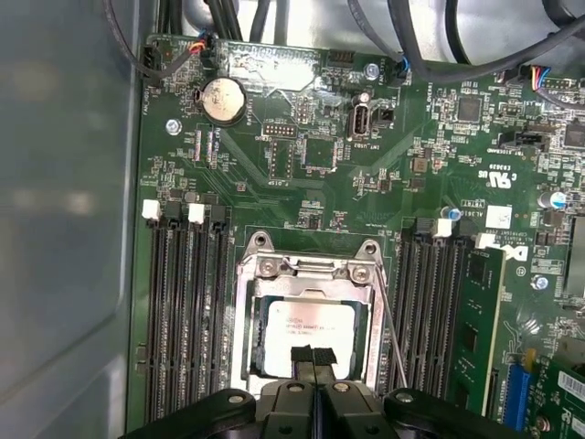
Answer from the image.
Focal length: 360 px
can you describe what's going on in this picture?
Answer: a green circuit board sits inside a metal case, with a processor in a metal frame and banks of long dark slots on both sides of it. dark cables run along the top, and a black gripper reaches in from the bottom edge.
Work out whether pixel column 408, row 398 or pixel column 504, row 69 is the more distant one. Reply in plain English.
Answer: Depth comparison of pixel column 408, row 398 and pixel column 504, row 69: the farther is pixel column 504, row 69.
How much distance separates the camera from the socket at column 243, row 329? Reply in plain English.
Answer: The camera sees the socket at column 243, row 329 at a depth of 7.3 inches.
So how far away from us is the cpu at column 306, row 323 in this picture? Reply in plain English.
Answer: In this image, the depth of the cpu at column 306, row 323 is roughly 7.1 inches.
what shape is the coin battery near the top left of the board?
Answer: it's round and flat like a coin.
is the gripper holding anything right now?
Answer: nothing that i can see
